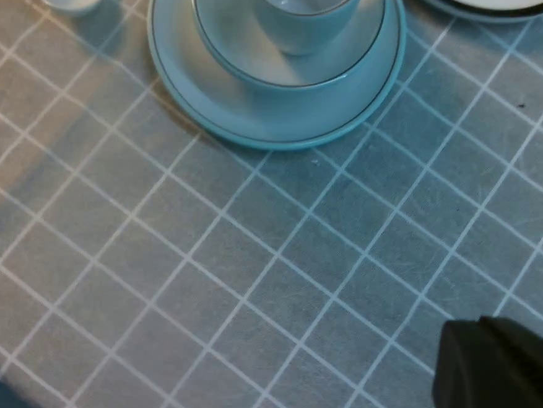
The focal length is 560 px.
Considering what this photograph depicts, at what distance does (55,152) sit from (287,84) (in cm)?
16.7

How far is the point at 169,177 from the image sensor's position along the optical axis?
393mm

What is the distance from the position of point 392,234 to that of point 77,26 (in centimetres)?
27.2

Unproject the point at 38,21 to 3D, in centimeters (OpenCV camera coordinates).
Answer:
(-16.8, -13.1, 41.0)

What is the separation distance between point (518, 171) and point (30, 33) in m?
0.367

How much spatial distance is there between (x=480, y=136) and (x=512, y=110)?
0.109 feet

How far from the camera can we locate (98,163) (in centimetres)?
39.1

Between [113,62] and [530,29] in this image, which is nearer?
[113,62]

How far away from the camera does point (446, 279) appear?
0.394 m

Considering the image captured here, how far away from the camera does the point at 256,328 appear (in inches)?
14.77

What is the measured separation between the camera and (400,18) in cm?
40.9

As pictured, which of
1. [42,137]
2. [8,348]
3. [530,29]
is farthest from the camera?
[530,29]

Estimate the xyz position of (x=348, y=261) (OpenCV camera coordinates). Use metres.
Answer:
(0.054, 0.040, 0.391)

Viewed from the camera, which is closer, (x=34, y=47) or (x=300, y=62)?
(x=300, y=62)

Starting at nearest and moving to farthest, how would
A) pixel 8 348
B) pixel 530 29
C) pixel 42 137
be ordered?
pixel 8 348 < pixel 42 137 < pixel 530 29

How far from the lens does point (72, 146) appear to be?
0.392m

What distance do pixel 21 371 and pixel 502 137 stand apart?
0.371 metres

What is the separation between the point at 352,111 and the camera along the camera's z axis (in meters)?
0.396

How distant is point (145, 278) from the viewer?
377 mm

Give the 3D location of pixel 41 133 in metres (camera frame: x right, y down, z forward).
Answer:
(-0.159, -0.049, 0.392)

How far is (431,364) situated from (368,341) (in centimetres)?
4.6

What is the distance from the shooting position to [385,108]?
16.40 inches

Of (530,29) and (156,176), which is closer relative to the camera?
(156,176)
